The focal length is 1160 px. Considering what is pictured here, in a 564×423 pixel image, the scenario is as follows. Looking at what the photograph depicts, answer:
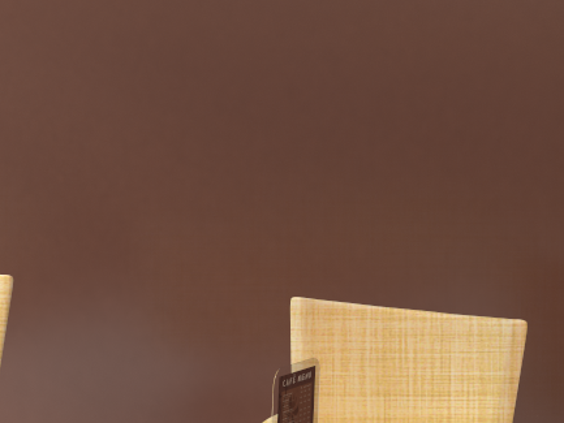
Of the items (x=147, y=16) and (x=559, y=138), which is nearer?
(x=559, y=138)

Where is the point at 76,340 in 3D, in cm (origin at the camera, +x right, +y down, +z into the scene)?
(-91, 57, 508)

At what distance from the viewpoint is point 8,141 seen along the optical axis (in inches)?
202

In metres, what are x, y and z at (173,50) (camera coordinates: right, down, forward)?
(-0.46, -0.68, 4.84)

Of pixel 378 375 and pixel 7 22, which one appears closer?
pixel 378 375

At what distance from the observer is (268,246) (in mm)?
4713

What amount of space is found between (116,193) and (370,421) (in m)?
1.80

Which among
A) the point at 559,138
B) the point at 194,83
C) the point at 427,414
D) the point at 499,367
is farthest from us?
the point at 194,83

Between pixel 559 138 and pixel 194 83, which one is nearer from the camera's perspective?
pixel 559 138

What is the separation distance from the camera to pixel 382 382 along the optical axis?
12.0 ft

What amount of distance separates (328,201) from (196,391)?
101 cm

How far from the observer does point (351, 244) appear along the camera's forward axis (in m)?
4.56

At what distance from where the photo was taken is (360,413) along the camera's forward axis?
366cm

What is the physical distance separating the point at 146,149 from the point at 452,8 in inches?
56.4

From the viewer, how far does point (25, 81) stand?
5099mm

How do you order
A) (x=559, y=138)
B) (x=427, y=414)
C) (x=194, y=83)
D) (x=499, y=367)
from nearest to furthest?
(x=499, y=367) → (x=427, y=414) → (x=559, y=138) → (x=194, y=83)

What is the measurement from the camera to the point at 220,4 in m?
4.74

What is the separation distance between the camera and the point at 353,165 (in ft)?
14.9

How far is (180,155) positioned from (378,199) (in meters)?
0.89

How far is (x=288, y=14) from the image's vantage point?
182 inches

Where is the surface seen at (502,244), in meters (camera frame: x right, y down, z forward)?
(0.80, 0.12, 4.27)

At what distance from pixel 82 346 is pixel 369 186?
151cm
